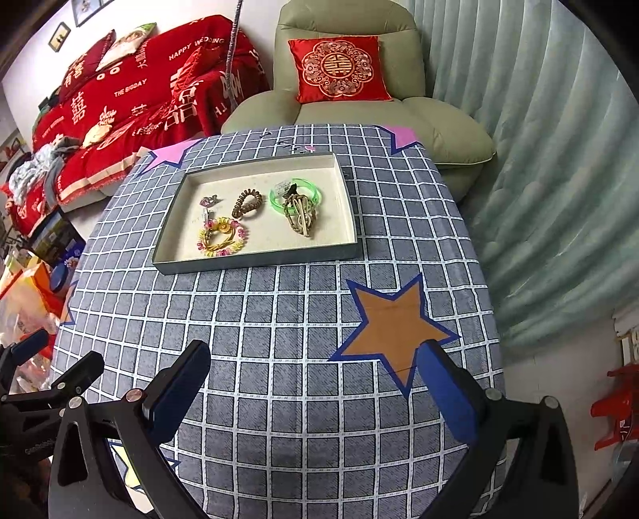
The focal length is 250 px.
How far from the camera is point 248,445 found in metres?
0.22

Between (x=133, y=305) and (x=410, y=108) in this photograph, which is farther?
(x=410, y=108)

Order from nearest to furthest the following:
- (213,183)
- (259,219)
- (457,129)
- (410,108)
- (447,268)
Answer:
(447,268), (259,219), (213,183), (457,129), (410,108)

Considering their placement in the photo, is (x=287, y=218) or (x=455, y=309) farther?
(x=287, y=218)

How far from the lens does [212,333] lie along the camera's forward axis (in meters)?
0.28

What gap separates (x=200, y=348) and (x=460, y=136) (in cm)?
93.4

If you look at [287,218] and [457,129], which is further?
[457,129]

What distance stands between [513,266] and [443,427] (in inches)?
27.19

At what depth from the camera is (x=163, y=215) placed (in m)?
0.40

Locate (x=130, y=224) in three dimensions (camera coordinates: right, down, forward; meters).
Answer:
(-0.376, -0.101, 0.397)

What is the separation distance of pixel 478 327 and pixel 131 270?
54.4cm

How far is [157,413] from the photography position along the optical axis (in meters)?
0.06

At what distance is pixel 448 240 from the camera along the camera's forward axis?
0.34 metres

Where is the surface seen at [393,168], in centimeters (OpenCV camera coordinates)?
(15.8, -20.7, 43.7)

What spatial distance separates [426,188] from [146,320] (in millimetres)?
515

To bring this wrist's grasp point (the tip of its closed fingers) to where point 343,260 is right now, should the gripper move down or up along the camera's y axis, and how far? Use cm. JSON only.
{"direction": "up", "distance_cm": 5.4}

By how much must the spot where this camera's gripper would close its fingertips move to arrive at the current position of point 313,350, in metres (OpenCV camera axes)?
(-0.001, 0.052, 0.142)

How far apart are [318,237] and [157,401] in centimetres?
30.5

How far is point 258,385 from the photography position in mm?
254

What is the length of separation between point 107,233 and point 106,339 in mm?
255

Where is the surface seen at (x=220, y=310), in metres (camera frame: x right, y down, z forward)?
(-0.119, 0.049, 0.299)

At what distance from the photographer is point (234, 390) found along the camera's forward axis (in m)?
0.25

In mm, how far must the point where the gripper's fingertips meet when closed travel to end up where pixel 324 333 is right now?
157

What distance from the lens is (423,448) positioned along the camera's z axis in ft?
0.67

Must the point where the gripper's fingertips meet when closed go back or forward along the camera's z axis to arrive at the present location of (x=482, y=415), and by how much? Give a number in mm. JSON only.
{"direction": "back", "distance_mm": 73}

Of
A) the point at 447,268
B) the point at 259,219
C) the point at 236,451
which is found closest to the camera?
the point at 236,451

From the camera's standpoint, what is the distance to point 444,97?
884mm
